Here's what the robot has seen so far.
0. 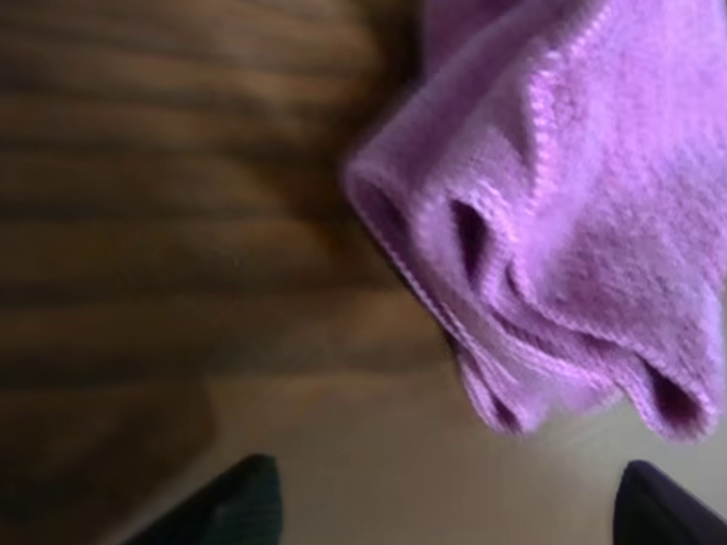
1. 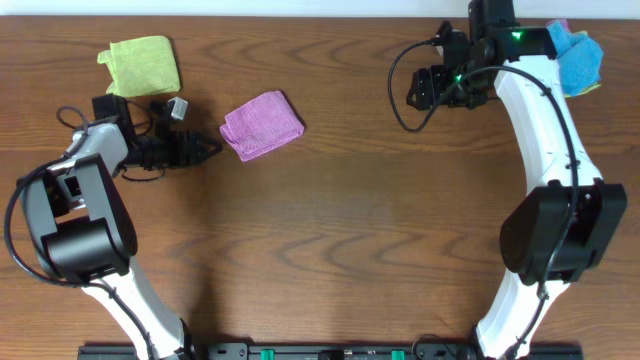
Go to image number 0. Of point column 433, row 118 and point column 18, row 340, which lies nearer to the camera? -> Point column 18, row 340.
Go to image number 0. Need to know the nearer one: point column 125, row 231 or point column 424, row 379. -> Point column 125, row 231.
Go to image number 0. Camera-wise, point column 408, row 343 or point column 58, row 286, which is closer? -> Point column 58, row 286.
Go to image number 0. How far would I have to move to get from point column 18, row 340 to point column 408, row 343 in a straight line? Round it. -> About 0.08 meters.
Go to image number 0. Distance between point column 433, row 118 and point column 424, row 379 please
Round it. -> About 0.06 meters.
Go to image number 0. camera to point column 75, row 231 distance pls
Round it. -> About 0.10 meters.
